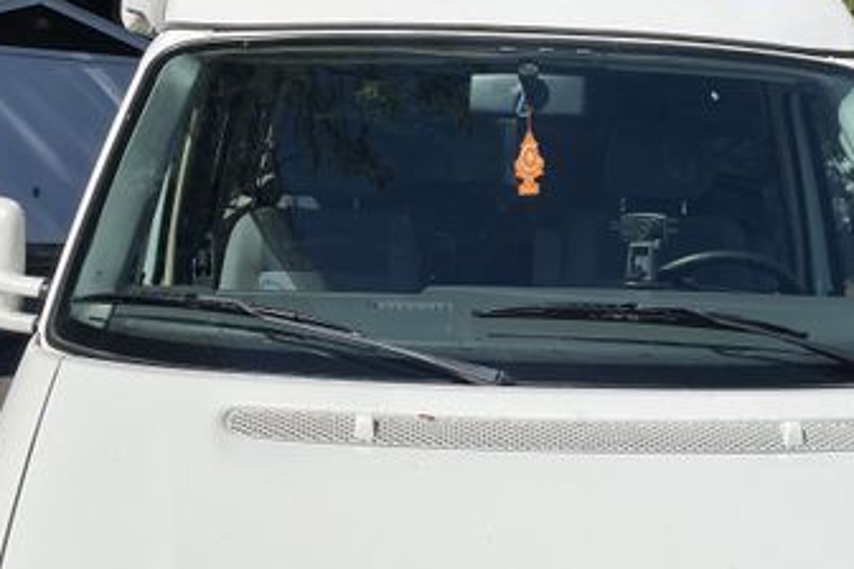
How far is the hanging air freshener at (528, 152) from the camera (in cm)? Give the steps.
Edge pixels: (523, 94), (522, 198)
Physical span ≈ 22.9 cm
Apparent span = √((523 - 522)² + (198 - 94)²) = 104 px
Focal length ≈ 1740 px
Depth = focal length × physical span / apparent span = 1740 × 22.9 / 104 = 383.1 cm
